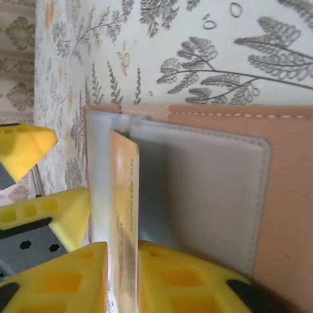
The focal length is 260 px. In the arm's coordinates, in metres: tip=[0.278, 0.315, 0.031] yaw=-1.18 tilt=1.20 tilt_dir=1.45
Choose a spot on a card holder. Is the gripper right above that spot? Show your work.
Card holder: pixel (201, 183)
Spot straight below the gripper: (171, 245)
Offset right in the image ≈ 0.019 m
Offset up in the image ≈ 0.026 m
Image right, in the arm's axes = (cos(yaw), sin(yaw)) = (cos(-1.18), sin(-1.18)) = (0.381, -0.925)
Image up, in the arm's axes = (-sin(yaw), cos(yaw)) = (0.925, 0.381)
Move = offset right · image right + offset up · image up = 0.019 · (0.381, -0.925) + 0.026 · (0.925, 0.381) = (0.031, -0.008) m
New position = tip + move = (0.278, 0.315) + (0.031, -0.008) = (0.309, 0.307) m
Distance to move = √(0.031² + (-0.008)²) = 0.032 m
Lined up (within 0.02 m)? 0.032 ≥ 0.02, so no
